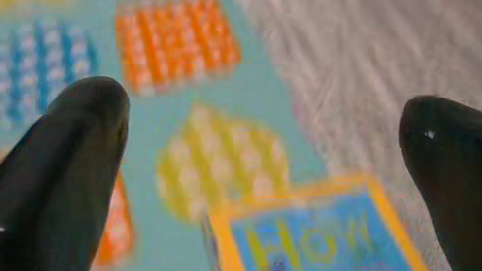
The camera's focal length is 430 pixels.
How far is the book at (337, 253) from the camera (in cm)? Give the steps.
True size: about 15.8 cm
Endpoints: (216, 253), (418, 253)
Size in pixels = 418 - 216 = 202 px
Depth = focal length * true size / size in pixels = 430 * 15.8 / 202 = 33.6 cm
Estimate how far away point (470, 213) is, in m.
0.075
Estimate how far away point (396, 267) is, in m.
0.329
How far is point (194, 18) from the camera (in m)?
0.509
